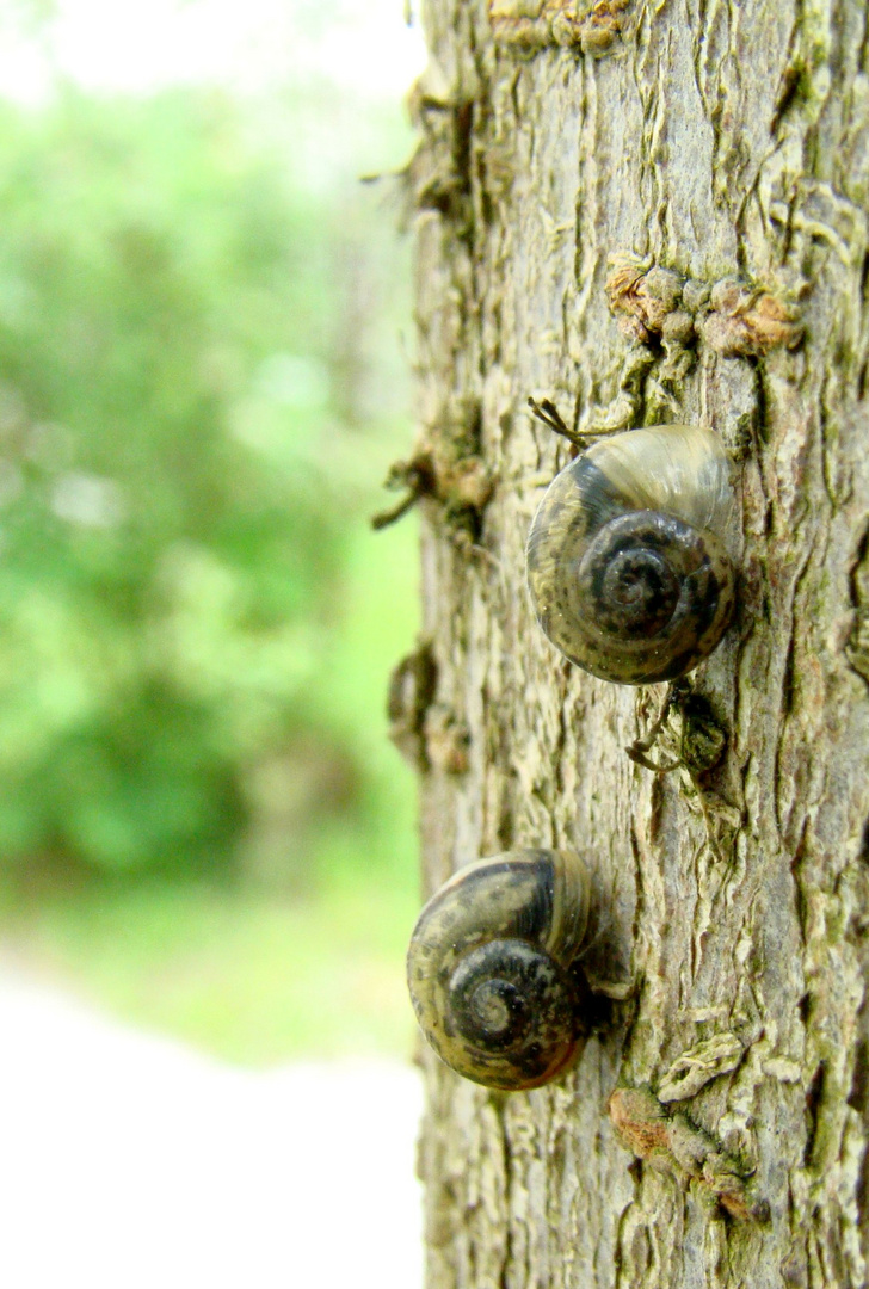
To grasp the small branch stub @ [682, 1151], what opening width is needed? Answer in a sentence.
For the small branch stub @ [682, 1151], the width is 0.4 centimetres.
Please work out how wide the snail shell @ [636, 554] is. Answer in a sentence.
Side to side, the width of the snail shell @ [636, 554] is about 1.5 centimetres.
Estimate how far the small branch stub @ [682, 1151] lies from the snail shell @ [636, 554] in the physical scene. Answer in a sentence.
The vector from the snail shell @ [636, 554] to the small branch stub @ [682, 1151] has a length of 4.5 centimetres.
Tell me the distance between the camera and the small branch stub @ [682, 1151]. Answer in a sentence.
The depth of the small branch stub @ [682, 1151] is 12.0 centimetres.
